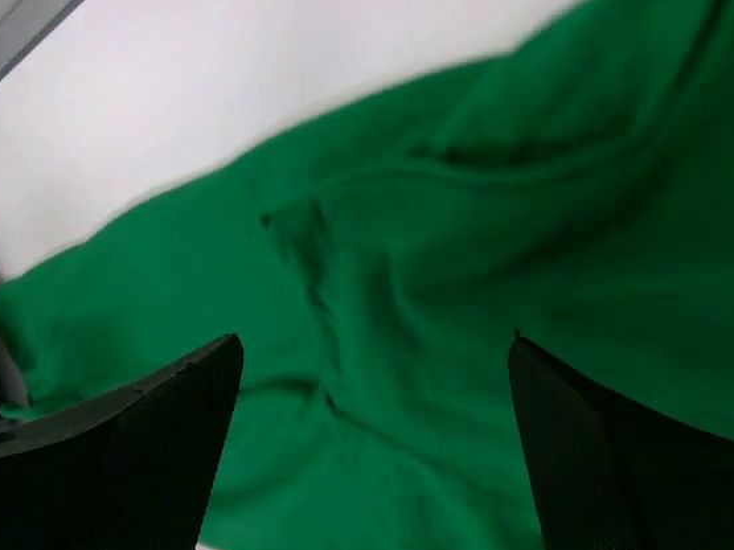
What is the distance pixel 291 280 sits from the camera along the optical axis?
219 millimetres

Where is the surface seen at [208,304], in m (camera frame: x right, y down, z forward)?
(-0.079, 0.015, 0.263)

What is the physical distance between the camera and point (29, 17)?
29.8 cm

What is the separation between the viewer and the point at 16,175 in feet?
1.197

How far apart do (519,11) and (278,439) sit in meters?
0.215

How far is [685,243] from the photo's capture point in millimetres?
130

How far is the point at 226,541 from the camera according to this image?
0.317 metres

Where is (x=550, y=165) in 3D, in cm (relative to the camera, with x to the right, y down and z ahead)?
(5.3, -3.1, 14.7)

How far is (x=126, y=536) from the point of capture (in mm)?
88

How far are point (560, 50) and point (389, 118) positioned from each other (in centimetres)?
5.9

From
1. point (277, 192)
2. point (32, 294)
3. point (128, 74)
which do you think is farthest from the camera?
point (32, 294)

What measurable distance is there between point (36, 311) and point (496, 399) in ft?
1.220

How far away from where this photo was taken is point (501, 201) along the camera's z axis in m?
0.157

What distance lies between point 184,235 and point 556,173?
185 mm

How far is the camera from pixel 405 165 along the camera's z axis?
174 mm

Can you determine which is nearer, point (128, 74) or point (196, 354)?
point (196, 354)

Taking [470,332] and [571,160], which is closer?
[571,160]

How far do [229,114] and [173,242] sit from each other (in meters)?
0.080

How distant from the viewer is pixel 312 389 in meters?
0.232

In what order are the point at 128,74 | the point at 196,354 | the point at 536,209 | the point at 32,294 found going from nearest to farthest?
the point at 196,354
the point at 536,209
the point at 128,74
the point at 32,294

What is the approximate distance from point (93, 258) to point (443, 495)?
25.4cm

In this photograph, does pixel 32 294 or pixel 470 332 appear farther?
pixel 32 294

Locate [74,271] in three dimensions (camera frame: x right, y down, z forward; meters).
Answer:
(-0.192, -0.002, 0.348)
